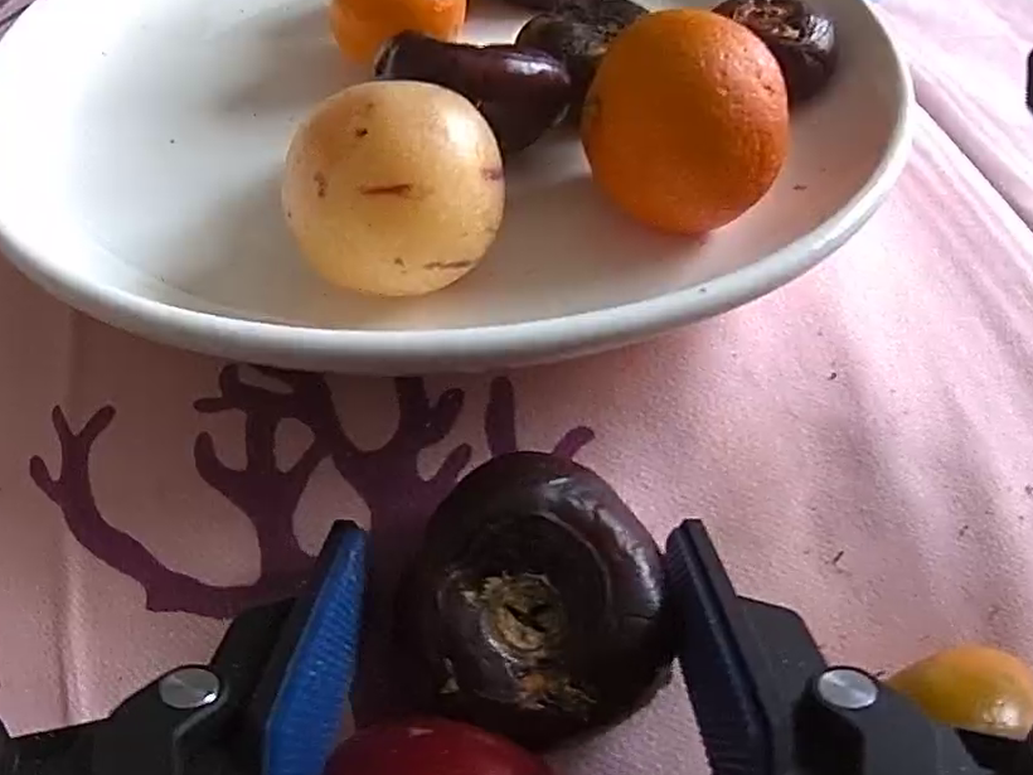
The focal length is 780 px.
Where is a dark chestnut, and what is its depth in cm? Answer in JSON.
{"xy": [536, 628], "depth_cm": 10.5}
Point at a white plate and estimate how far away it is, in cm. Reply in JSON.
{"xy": [136, 105], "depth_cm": 20.0}
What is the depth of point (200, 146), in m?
0.190
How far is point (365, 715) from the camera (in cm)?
11.3
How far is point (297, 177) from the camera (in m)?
0.136
